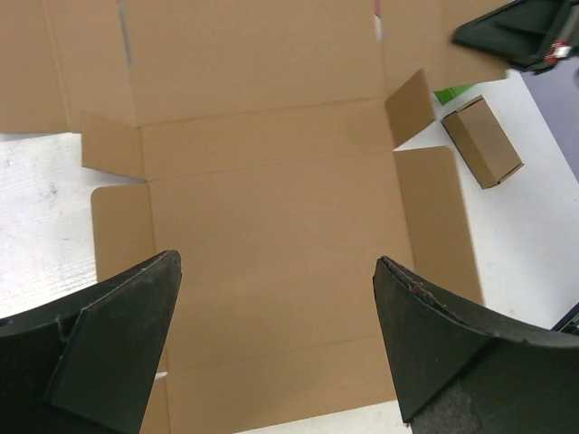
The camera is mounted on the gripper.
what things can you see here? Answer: a big unfolded sheet of brown cardboard, a small brown box, a bit of something green, and dark gripper parts on a white surface.
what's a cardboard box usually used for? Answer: packing, storing or shipping things
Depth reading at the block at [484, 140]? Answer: 21.6 inches or so.
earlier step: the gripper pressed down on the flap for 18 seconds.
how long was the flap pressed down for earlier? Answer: 18 seconds
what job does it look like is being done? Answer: folding up a cardboard box
